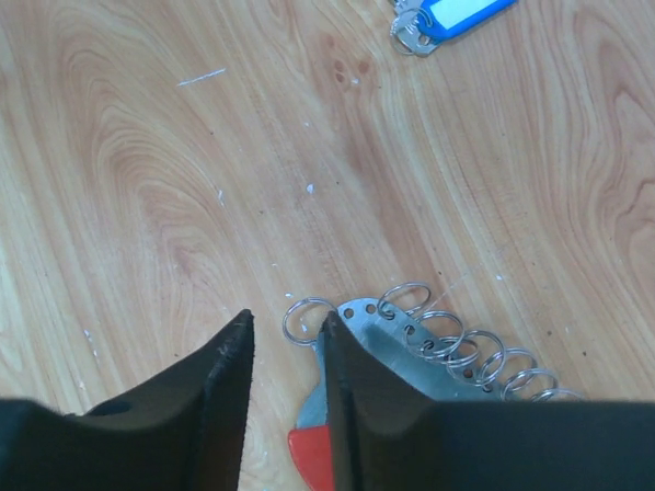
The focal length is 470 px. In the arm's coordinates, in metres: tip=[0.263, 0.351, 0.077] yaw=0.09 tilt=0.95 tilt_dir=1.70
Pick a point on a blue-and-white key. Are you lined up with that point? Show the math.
Blue-and-white key: at (448, 22)
Where the gripper would land, going straight down: (299, 316)
Gap right in the image ≈ 0.063 m
Gap up in the image ≈ 0.125 m
Image right, in the arm's axes = (cos(yaw), sin(yaw)) = (cos(0.09), sin(0.09)) = (0.996, 0.090)
Image up, in the arm's axes = (-sin(yaw), cos(yaw)) = (-0.090, 0.996)
Move = gap right × image right + gap up × image up = 0.063 × (0.996, 0.090) + 0.125 × (-0.090, 0.996) = (0.051, 0.130) m
New position = tip + move = (0.263, 0.351) + (0.051, 0.130) = (0.314, 0.481) m
Distance to move = √(0.051² + 0.130²) = 0.140 m
Lined up (within 0.02 m)? 0.140 ≥ 0.02, so no
